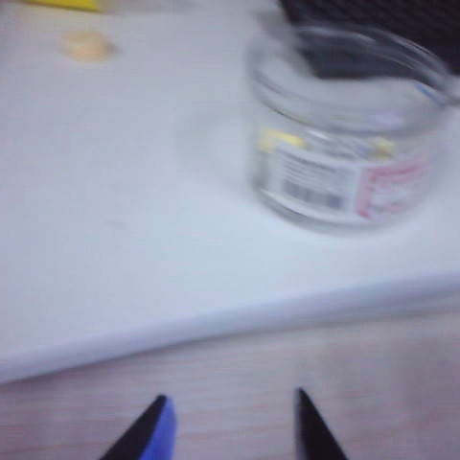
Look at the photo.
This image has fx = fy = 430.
**Q: how far are the fingertips from the box at (345, 144)? (Unit: millimeters) No need to be exact. Number only.**
125

